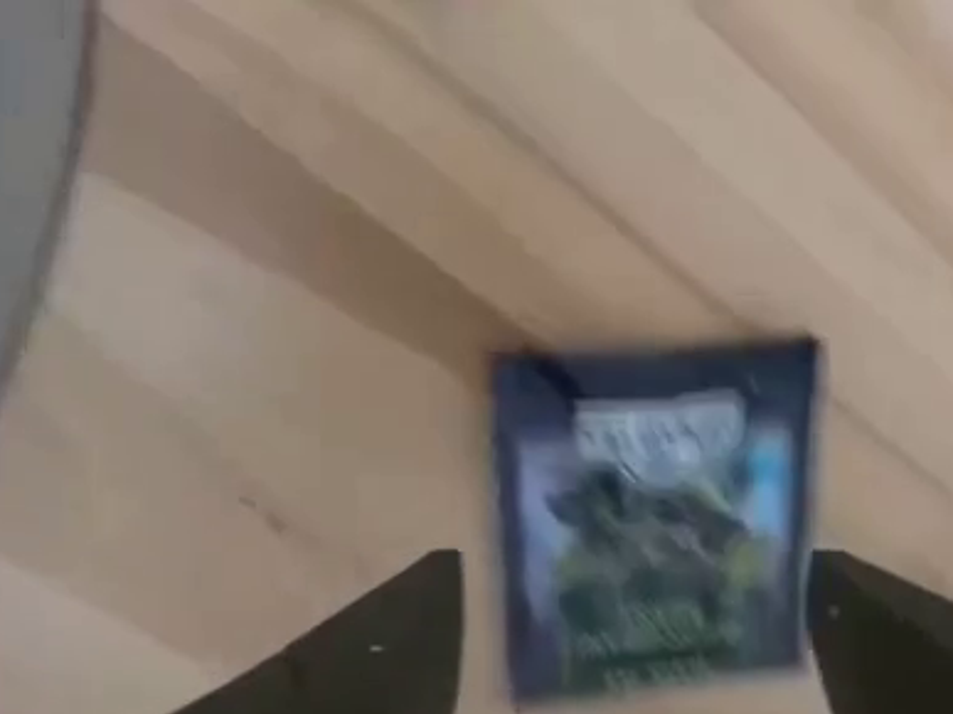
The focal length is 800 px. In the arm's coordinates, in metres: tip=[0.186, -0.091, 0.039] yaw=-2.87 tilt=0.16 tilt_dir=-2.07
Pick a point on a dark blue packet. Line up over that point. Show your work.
Dark blue packet: pixel (656, 523)
Where the gripper would land: (597, 484)
Error right in the picture ~ 0.012 m
Error up in the picture ~ -0.009 m
Picture right, in the arm's axes = (cos(yaw), sin(yaw)) = (cos(-2.87), sin(-2.87)) = (-0.963, -0.268)
Picture up, in the arm's axes = (-sin(yaw), cos(yaw)) = (0.268, -0.963)
Move = error right * picture right + error up * picture up = 0.012 * (-0.963, -0.268) + (-0.009) * (0.268, -0.963) = (-0.014, 0.005) m
Target = tip + move = (0.186, -0.091) + (-0.014, 0.005) = (0.172, -0.086) m
Distance to move = sqrt((-0.014)**2 + 0.005**2) = 0.015 m
Lined up before the move (within 0.02 m)? 0.015 < 0.02, so yes
